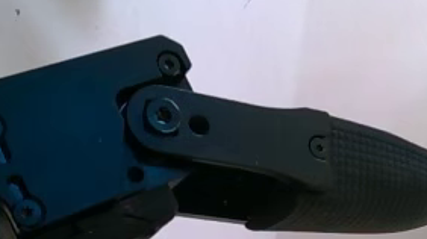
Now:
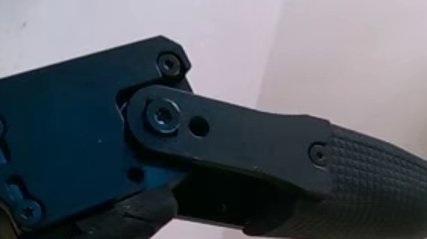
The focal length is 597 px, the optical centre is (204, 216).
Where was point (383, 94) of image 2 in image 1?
[413, 92]
